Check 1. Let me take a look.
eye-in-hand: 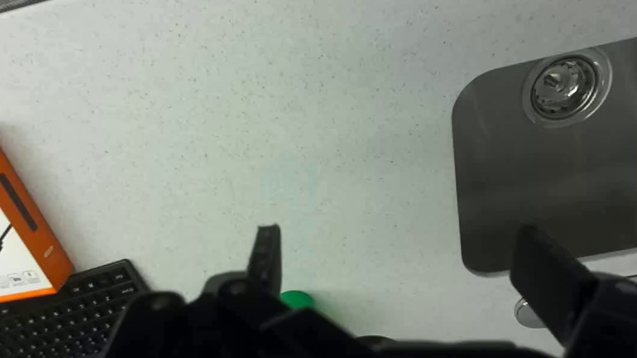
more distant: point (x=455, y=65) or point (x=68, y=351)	point (x=68, y=351)
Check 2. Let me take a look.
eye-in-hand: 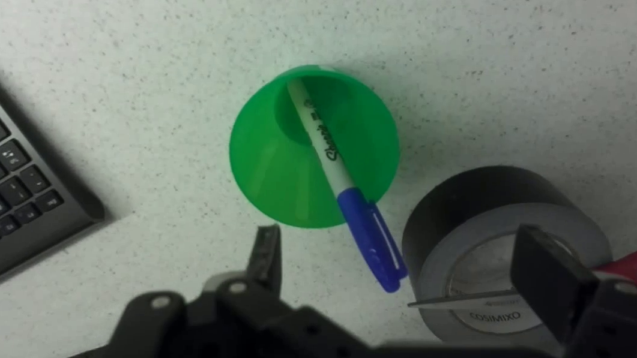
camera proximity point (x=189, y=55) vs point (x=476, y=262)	point (x=189, y=55)
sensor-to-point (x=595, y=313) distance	9.8 cm
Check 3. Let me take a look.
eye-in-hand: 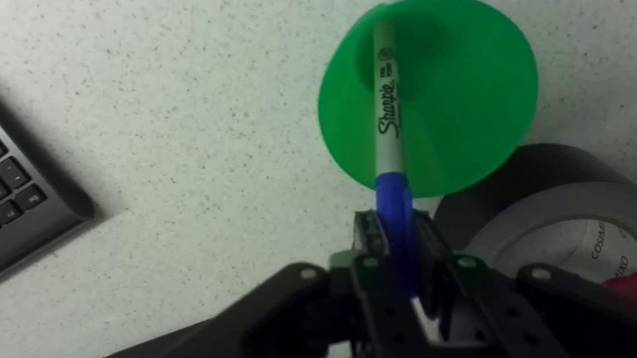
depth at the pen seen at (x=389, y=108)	18.1 cm
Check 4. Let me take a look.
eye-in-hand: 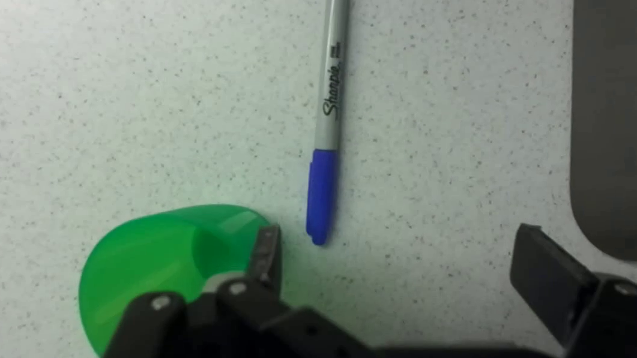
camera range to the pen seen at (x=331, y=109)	23.0 cm
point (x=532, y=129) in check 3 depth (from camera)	25.0 cm
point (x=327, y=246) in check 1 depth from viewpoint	51.9 cm
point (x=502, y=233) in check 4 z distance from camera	23.5 cm
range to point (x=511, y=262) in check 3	27.4 cm
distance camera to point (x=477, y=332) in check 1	59.7 cm
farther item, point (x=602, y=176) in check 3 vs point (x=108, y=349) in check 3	point (x=108, y=349) in check 3
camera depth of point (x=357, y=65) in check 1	41.4 cm
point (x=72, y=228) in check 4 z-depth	25.2 cm
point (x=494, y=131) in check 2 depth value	28.1 cm
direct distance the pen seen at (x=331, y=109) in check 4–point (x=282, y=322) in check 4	15.2 cm
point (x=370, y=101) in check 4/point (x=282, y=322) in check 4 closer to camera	point (x=282, y=322) in check 4
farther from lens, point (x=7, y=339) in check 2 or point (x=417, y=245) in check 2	point (x=7, y=339) in check 2
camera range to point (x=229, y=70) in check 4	23.4 cm
